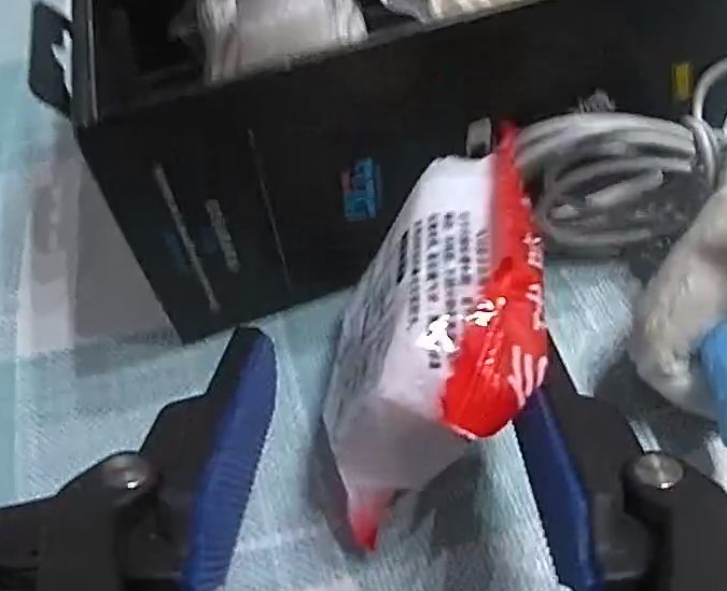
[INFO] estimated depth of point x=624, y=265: 169 millimetres
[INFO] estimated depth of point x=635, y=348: 134 millimetres
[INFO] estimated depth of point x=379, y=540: 135 millimetres
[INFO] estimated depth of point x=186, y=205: 126 millimetres
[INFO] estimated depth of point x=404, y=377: 99 millimetres
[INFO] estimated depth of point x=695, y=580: 61 millimetres
